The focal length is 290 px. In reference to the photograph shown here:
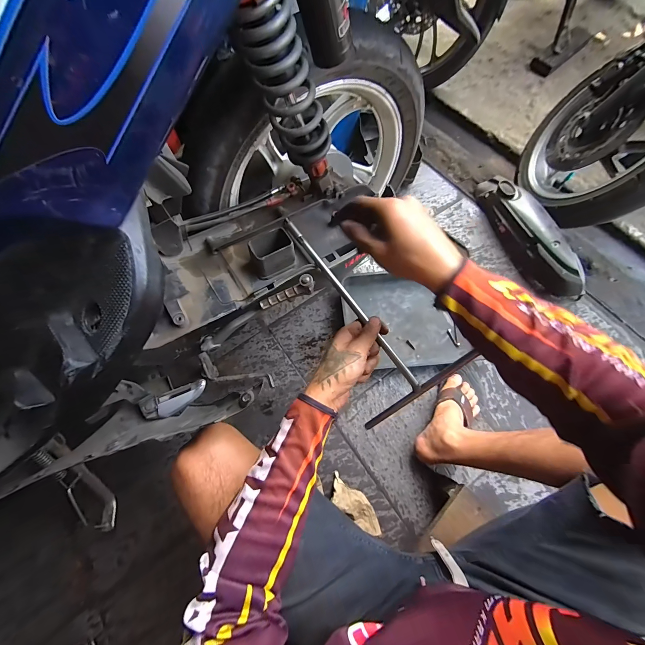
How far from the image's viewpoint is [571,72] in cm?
119.1

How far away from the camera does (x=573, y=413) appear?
25.7cm

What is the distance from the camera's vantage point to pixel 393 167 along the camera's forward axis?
1.979 feet

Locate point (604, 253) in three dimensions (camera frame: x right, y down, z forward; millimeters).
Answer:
(847, -206, 859)

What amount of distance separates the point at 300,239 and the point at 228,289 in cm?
12.4

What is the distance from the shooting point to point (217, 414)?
1.171 feet

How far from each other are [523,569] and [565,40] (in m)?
1.812

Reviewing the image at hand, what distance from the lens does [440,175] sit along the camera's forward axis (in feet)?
3.258

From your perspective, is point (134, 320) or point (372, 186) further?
point (372, 186)

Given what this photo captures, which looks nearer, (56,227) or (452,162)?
(56,227)

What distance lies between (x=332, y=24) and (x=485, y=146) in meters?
1.085

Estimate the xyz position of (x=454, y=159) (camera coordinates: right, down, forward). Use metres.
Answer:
(0.481, -0.590, 1.037)

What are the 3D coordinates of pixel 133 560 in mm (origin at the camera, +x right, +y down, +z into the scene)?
(-406, 511, 613)

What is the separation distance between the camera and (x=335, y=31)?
27.5cm

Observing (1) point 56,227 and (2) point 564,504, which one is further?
(2) point 564,504

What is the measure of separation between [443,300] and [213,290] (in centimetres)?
29.2

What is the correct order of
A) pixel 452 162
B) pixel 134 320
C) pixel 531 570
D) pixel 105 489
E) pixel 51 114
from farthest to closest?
pixel 452 162, pixel 105 489, pixel 531 570, pixel 134 320, pixel 51 114

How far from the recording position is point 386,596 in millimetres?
368

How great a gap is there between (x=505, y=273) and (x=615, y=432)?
2.288ft

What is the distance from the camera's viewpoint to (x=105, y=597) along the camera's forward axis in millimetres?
579

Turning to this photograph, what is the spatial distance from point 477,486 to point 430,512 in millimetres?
121

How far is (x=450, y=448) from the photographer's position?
55.5 cm

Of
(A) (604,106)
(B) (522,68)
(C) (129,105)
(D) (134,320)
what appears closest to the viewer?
(C) (129,105)
